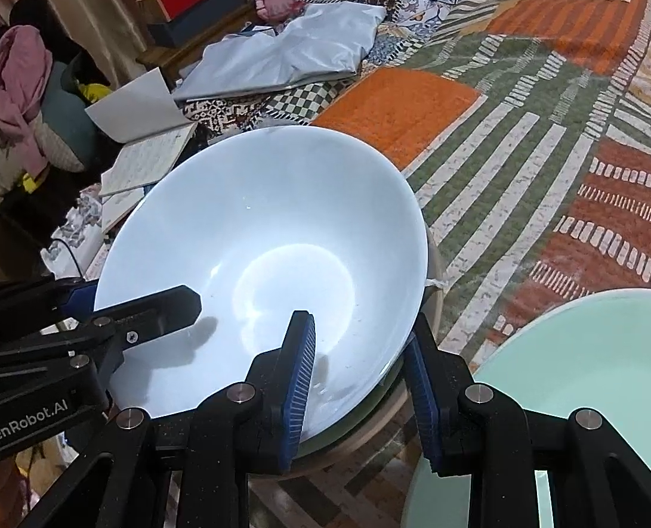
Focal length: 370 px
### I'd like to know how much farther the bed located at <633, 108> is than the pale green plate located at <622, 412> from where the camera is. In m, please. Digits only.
0.094

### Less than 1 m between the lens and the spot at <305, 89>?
yep

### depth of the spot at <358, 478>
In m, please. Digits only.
0.147

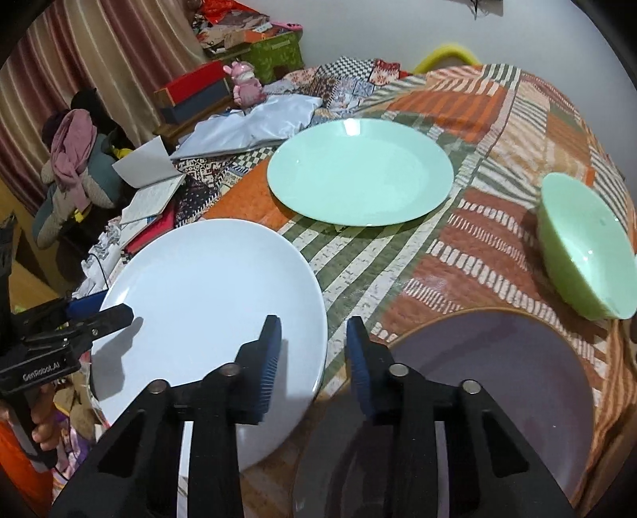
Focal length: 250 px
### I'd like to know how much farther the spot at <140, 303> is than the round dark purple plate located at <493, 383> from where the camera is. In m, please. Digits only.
0.081

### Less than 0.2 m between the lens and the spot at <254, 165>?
nope

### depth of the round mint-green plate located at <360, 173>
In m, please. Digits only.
0.224

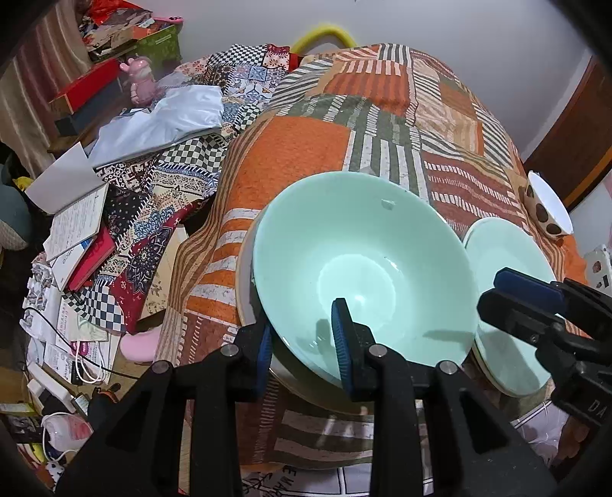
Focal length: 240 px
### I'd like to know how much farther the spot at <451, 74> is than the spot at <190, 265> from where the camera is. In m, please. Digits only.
0.293

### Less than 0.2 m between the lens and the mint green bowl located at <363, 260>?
yep

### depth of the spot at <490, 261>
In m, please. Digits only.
0.182

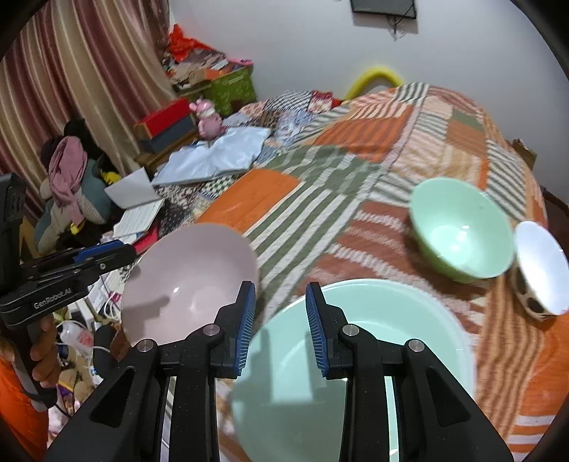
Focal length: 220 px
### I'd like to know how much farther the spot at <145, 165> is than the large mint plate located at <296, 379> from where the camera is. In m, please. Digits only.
0.728

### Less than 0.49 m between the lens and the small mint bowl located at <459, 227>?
yep

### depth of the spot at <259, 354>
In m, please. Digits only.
0.156

